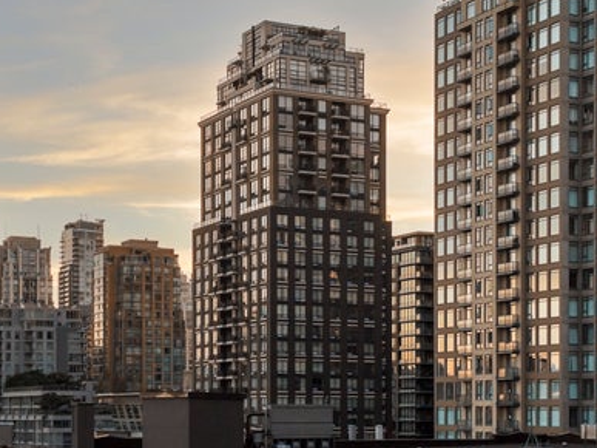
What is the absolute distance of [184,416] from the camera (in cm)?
6825

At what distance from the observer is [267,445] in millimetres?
79990

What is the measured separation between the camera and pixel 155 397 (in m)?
71.9

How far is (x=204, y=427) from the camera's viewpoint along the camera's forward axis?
68.0 meters
